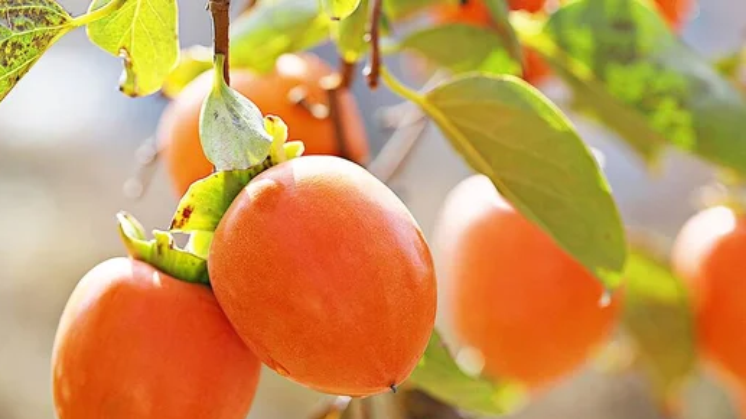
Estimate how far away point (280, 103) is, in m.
0.792
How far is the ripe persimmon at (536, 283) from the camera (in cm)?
83.5
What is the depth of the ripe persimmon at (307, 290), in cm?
62.4
